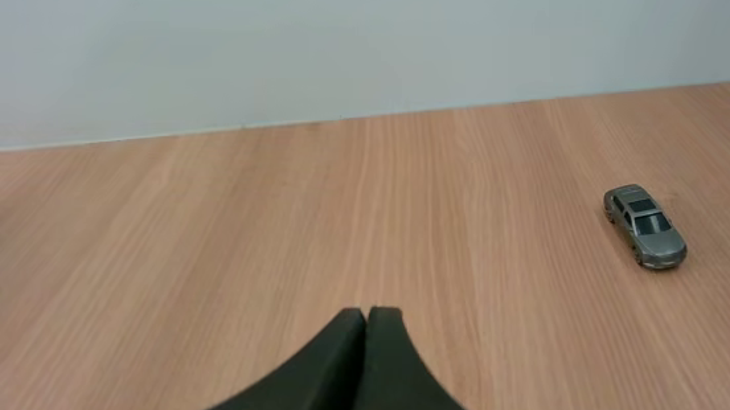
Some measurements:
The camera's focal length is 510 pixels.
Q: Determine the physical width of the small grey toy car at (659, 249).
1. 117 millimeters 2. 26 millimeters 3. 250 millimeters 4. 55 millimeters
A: 2
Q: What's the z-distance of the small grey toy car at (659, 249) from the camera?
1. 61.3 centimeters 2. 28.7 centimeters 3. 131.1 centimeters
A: 2
